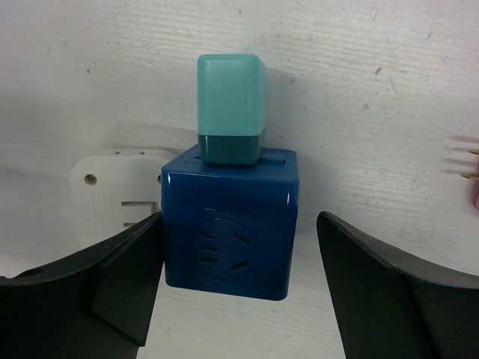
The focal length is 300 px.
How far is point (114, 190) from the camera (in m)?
0.187
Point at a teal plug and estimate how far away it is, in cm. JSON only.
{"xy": [232, 78], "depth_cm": 11.6}
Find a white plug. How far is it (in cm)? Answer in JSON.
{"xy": [115, 185], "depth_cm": 18.6}
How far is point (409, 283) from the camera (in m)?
0.066
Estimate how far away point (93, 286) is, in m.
0.076
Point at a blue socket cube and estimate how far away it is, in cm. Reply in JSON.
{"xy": [230, 216], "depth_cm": 12.2}
